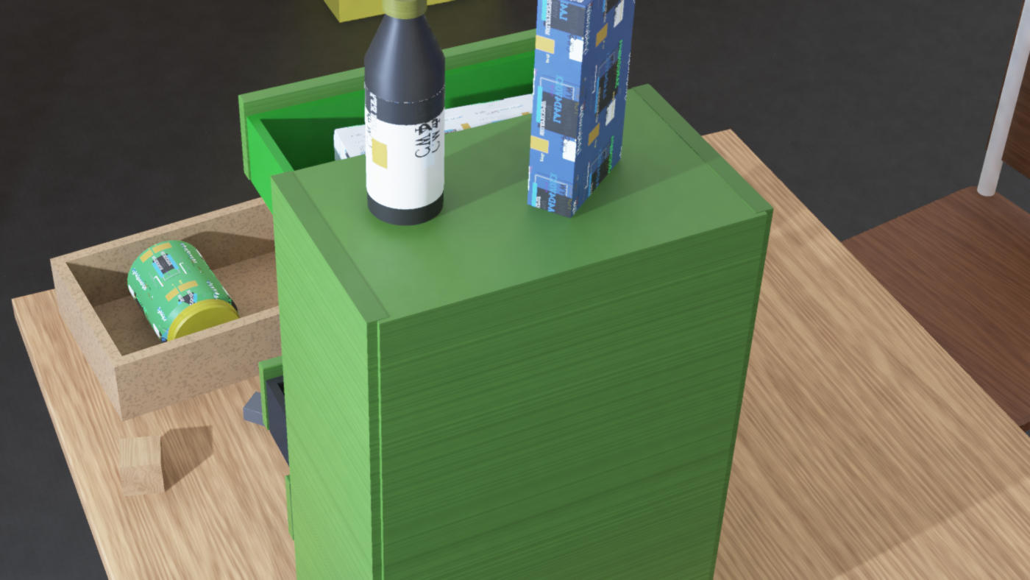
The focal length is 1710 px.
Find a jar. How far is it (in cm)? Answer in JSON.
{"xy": [178, 291], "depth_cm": 180.6}
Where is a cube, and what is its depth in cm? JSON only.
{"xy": [141, 465], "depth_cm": 167.2}
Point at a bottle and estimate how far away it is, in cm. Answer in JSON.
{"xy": [405, 116], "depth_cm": 117.1}
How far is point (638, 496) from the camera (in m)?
1.391
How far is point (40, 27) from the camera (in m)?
3.932
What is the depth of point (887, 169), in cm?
361.2
